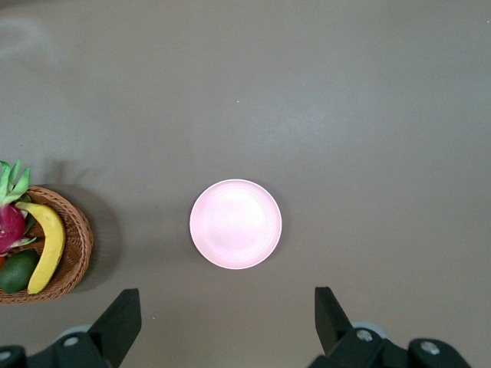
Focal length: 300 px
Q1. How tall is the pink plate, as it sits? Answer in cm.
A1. 2.0 cm

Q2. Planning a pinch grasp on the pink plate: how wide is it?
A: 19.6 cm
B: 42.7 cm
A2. A

